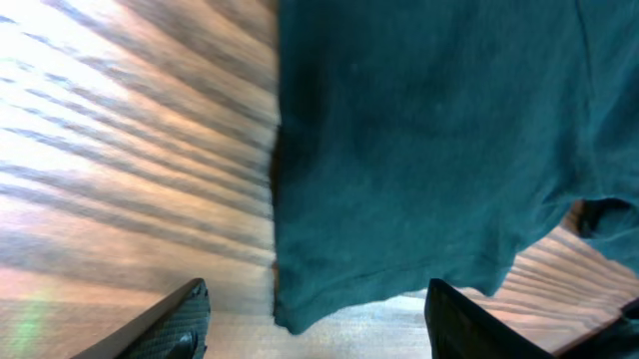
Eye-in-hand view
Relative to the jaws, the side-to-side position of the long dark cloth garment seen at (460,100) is 4 cm to the right.
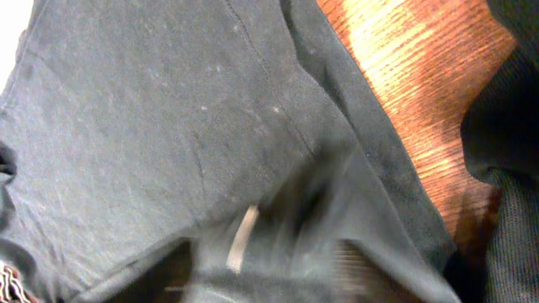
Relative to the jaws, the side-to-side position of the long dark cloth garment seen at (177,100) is 5 cm to the left.
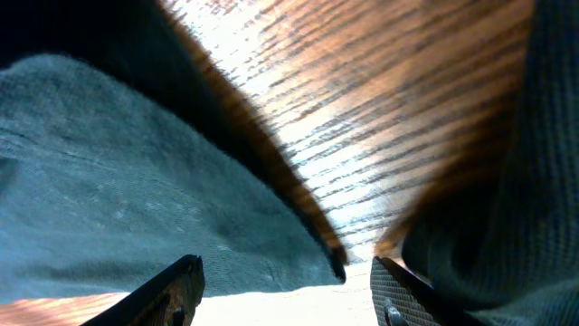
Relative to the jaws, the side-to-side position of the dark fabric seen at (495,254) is 4 cm to the right.
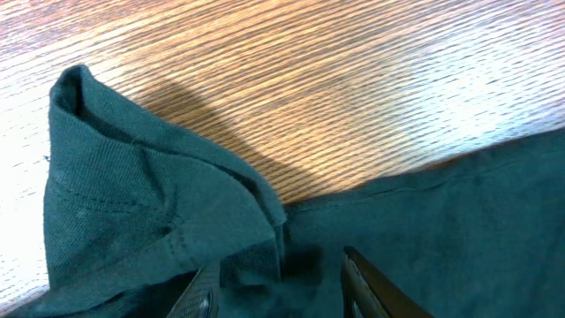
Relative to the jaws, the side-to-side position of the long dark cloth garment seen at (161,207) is 4 cm to the left.
